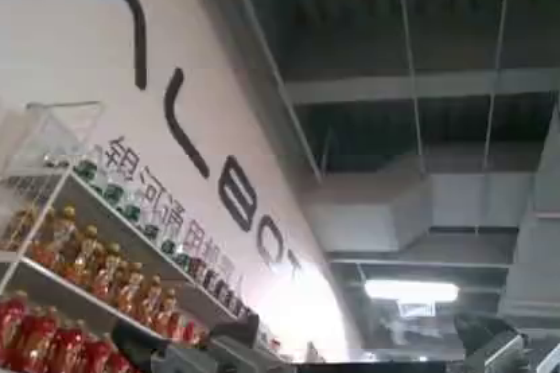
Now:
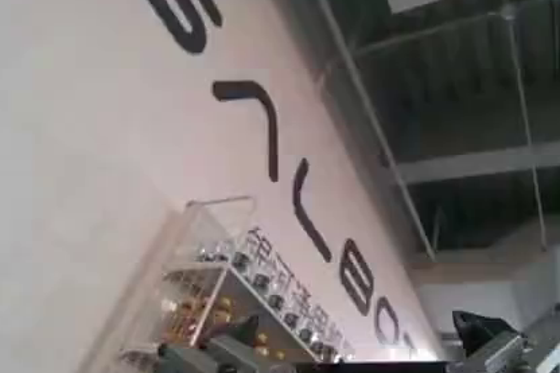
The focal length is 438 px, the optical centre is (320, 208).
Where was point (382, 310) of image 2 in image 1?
[266, 228]
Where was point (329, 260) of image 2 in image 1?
[206, 176]
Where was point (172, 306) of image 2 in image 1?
[6, 213]
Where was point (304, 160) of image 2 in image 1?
[179, 70]
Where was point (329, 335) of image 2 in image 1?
[204, 250]
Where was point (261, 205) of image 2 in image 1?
[122, 113]
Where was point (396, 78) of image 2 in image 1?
out of view
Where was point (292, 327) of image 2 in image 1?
[151, 238]
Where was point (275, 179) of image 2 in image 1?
[143, 88]
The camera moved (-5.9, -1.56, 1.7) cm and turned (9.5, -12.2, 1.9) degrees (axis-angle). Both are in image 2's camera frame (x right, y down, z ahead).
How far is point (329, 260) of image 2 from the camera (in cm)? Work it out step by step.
In image 1: (206, 176)
Lens distortion: small
With the camera's turn undone = (206, 176) rotated by (-9.5, 12.2, -1.9) degrees = (302, 251)
Shift in x = 302 - 329 = -27 px
Pixels from centre = 302 - 320 = -18 px
Depth = (focal length * move right - pixels from centre * move ahead) / shift = (438 * (-5.9) - (-18) * 1.7) / (-27) = (-2584.2 - (-30.6)) / (-27) = -2553.6 / (-27) = 94.6 cm
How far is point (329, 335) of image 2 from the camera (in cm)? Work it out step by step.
In image 1: (204, 250)
Lens distortion: small
With the camera's turn undone = (204, 250) rotated by (-9.5, 12.2, -1.9) degrees = (301, 325)
Shift in x = 301 - 329 = -28 px
Pixels from centre = 301 - 320 = -19 px
Depth = (focal length * move right - pixels from centre * move ahead) / shift = (438 * (-5.9) - (-19) * 1.7) / (-28) = (-2584.2 - (-32.3)) / (-28) = -2551.9 / (-28) = 91.1 cm
